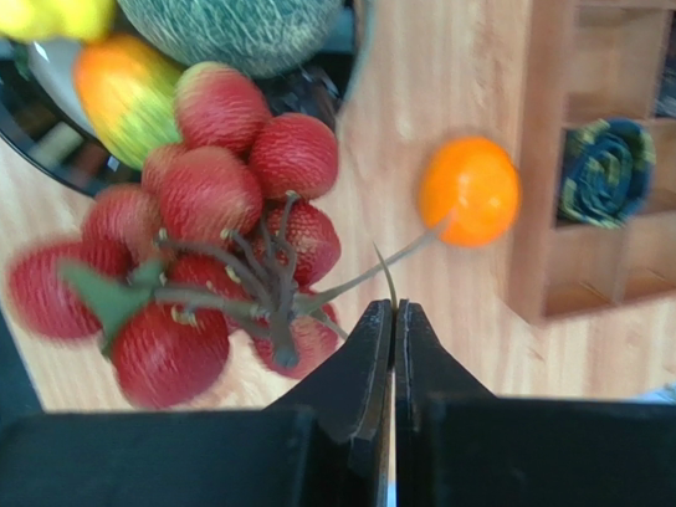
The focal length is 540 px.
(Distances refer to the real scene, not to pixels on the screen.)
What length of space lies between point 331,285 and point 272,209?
0.731 feet

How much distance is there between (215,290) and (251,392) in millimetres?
286

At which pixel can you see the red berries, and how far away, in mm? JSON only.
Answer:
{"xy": [205, 267], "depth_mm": 193}

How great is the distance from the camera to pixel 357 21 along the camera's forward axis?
353mm

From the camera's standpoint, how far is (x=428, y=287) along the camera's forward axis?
463mm

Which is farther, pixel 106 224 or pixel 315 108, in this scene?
pixel 315 108

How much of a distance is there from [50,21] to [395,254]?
0.912 ft

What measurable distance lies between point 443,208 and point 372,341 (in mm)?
293

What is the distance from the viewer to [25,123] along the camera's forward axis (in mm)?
319

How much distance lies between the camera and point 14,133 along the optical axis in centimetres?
31.7

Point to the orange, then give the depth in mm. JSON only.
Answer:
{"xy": [470, 190], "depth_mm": 380}

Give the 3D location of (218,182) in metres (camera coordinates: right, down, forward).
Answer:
(-0.042, -0.025, 0.196)

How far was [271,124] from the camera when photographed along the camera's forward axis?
0.725ft

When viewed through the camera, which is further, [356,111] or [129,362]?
[356,111]

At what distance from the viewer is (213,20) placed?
238 millimetres

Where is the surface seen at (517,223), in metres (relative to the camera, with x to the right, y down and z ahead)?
(0.157, -0.027, 0.454)

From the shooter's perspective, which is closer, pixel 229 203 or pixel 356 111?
pixel 229 203

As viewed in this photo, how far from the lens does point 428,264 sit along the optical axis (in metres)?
0.455

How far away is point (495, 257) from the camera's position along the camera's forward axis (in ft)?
1.546
